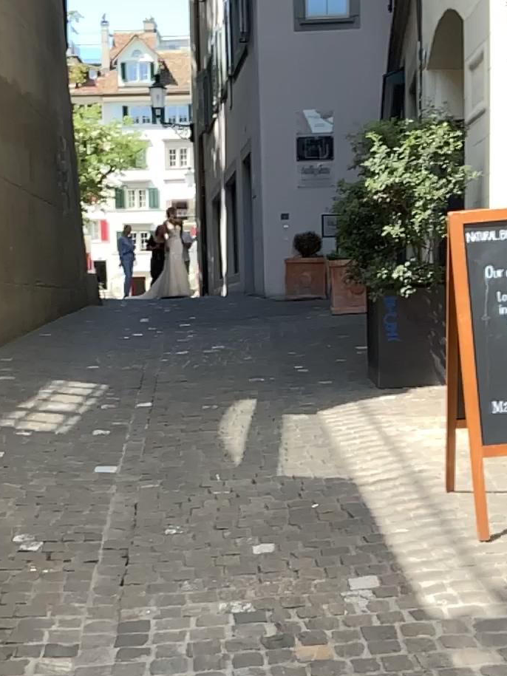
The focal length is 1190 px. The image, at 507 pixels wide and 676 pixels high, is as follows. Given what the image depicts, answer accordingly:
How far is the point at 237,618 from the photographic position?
3.61 metres

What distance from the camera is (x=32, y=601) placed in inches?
150

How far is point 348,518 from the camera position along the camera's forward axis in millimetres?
4594

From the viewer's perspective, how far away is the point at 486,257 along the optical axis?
491 cm

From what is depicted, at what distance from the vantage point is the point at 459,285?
14.7 ft

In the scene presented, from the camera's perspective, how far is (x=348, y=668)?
10.5 ft
